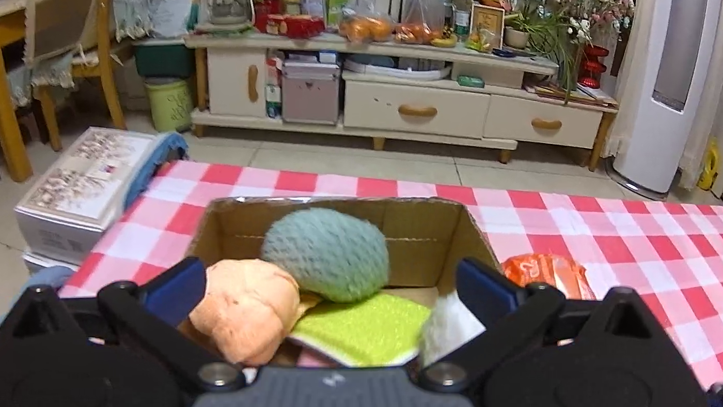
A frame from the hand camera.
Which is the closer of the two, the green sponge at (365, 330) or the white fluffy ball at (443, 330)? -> the white fluffy ball
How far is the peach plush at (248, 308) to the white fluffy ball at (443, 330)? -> around 11.2 cm
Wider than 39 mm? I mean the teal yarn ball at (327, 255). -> yes
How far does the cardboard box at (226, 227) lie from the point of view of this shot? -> around 30.3 cm
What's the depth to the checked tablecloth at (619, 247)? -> around 39.3 cm
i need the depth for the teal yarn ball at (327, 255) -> around 25.9 cm
